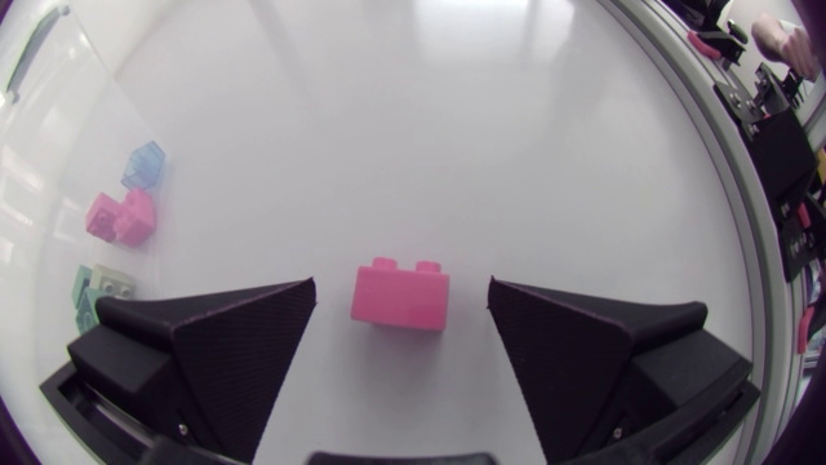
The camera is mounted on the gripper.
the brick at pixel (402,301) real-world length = 31 mm
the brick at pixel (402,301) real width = 20 mm
